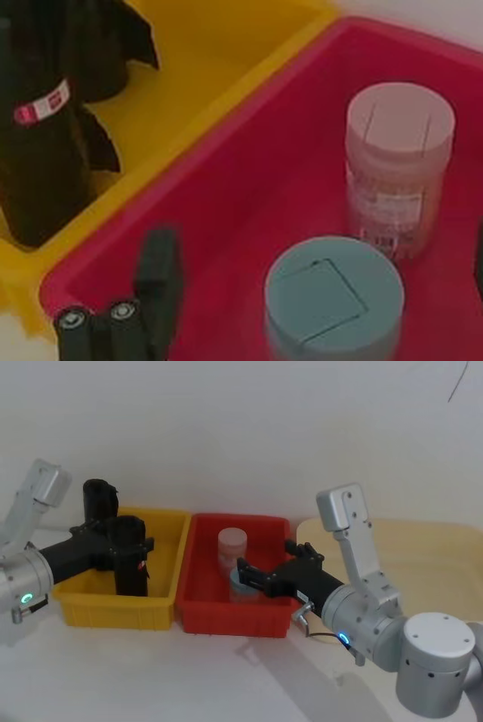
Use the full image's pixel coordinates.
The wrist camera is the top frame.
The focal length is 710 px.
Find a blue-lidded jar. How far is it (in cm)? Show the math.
Position in the image: (334, 311)
Opposite edges: (266, 309), (403, 309)
Span in the image = 403 − 266 = 137 px
True span ≈ 4.7 cm
Distance = focal length × true span ÷ span in the image = 710 × 4.7 ÷ 137 = 24.4 cm
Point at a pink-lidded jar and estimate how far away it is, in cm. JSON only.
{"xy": [401, 149], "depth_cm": 31.0}
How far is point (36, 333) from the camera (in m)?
0.324
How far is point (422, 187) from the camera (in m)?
0.325
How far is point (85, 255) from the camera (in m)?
0.280
